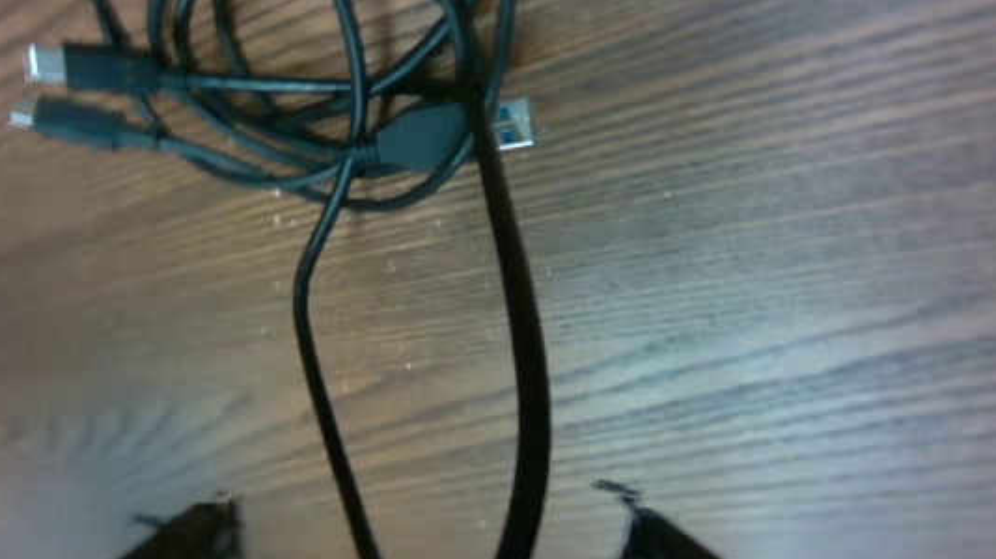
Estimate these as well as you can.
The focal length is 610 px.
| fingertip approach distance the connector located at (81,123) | 11.1 cm |
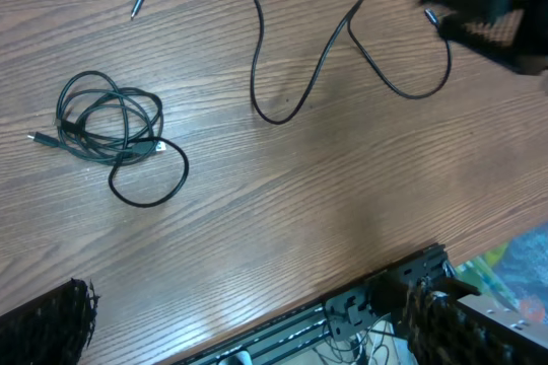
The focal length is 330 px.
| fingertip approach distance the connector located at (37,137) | 30.5 cm |
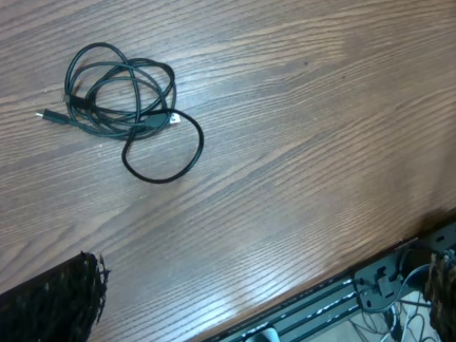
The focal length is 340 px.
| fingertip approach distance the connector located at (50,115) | 30.4 cm |
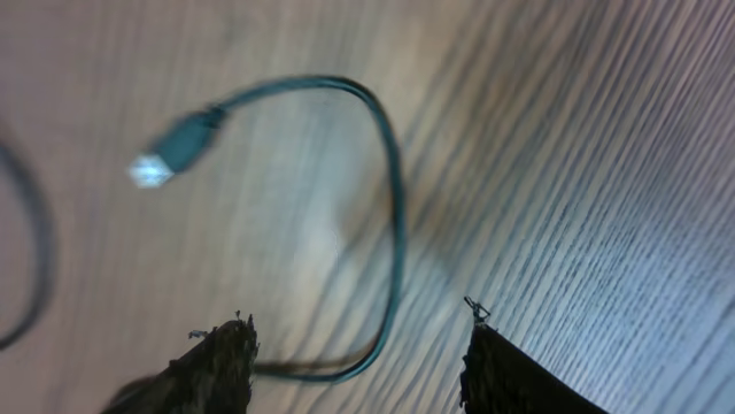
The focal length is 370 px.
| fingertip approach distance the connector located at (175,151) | 8.9 cm |
